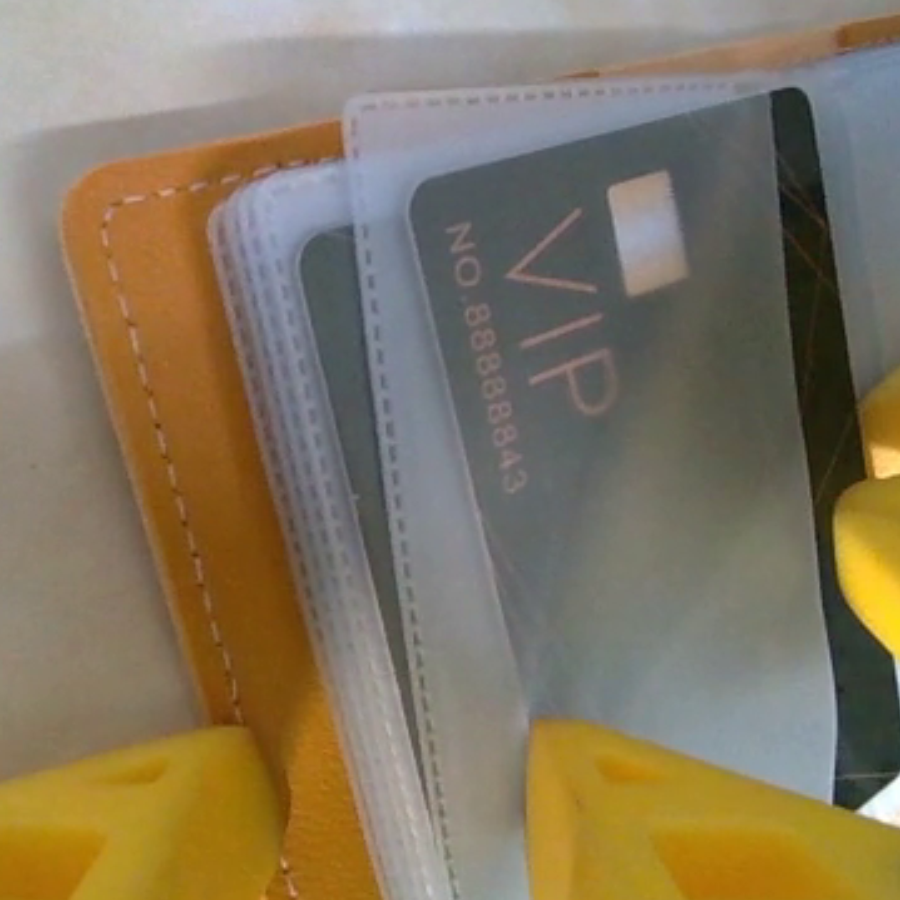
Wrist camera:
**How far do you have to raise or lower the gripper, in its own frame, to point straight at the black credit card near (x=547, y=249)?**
Shift 46 mm up.

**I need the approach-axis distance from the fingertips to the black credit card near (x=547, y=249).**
17 mm ahead.

